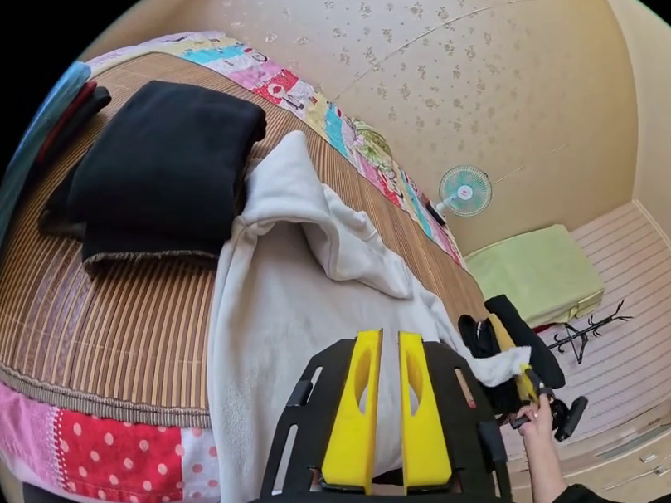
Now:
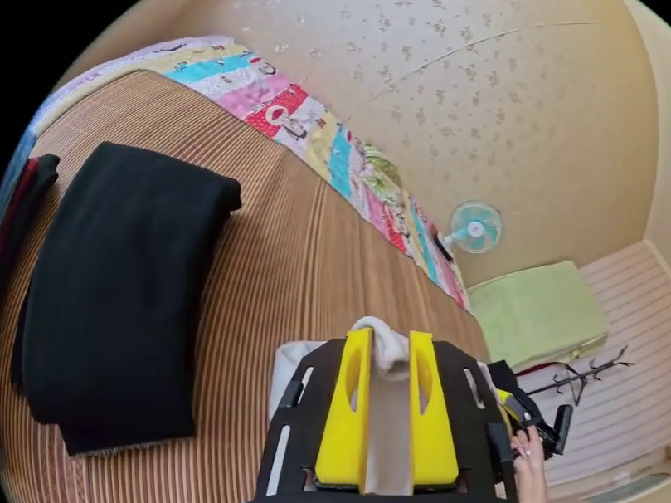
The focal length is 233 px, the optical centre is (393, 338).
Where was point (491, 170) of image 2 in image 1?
[475, 138]
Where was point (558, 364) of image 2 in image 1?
[558, 324]
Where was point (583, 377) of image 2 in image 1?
[583, 334]
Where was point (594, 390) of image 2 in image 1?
[595, 347]
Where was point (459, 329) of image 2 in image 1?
[459, 282]
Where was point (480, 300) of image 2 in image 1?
[475, 267]
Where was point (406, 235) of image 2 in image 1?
[400, 195]
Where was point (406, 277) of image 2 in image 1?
[404, 225]
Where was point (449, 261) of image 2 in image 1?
[442, 226]
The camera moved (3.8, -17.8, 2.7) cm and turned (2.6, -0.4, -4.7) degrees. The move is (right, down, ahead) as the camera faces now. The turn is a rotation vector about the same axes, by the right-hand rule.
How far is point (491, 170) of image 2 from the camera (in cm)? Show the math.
In image 1: (475, 138)
Lens distortion: too large to triangulate
Depth by eye ≈ 133.5 cm
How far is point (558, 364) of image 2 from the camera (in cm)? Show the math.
In image 1: (558, 324)
Lens distortion: too large to triangulate
Depth by eye ≈ 214.8 cm
